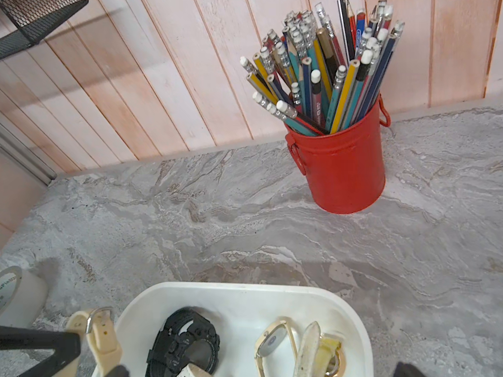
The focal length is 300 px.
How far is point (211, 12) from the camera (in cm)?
41.6
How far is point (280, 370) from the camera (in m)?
0.29
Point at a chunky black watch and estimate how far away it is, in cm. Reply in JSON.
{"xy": [188, 341], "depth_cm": 28.8}
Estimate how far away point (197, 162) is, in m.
0.56
